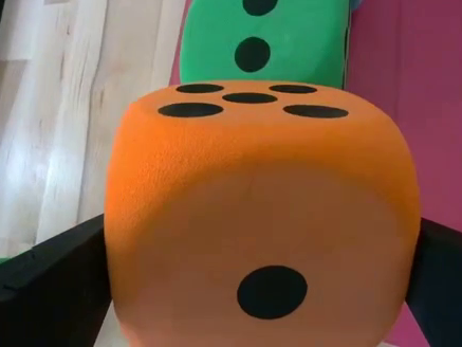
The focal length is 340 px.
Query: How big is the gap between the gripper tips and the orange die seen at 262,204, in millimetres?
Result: The orange die seen at 262,204 is 40 millimetres away.
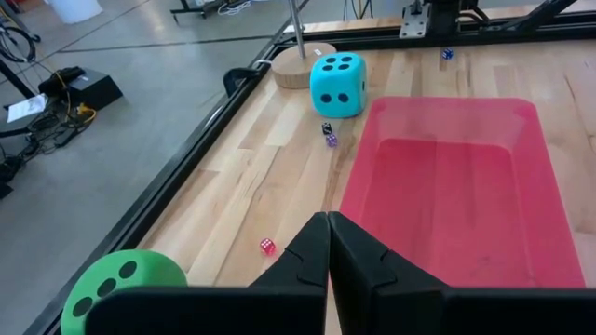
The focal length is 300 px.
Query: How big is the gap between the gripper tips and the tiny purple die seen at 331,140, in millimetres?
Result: The tiny purple die seen at 331,140 is 360 millimetres away.
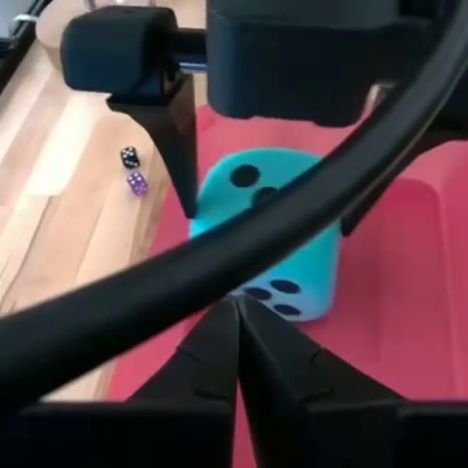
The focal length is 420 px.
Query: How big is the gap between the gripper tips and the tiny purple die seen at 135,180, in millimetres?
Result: The tiny purple die seen at 135,180 is 257 millimetres away.
